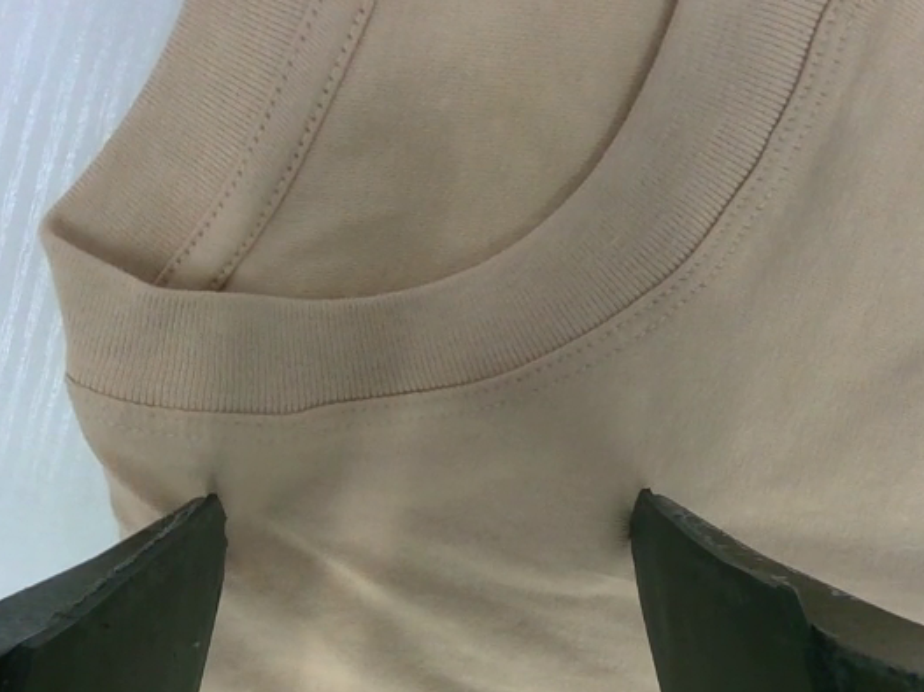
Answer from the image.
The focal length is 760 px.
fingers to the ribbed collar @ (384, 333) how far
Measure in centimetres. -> 3.7 cm
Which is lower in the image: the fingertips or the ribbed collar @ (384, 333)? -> the fingertips
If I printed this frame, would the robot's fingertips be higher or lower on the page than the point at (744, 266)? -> lower
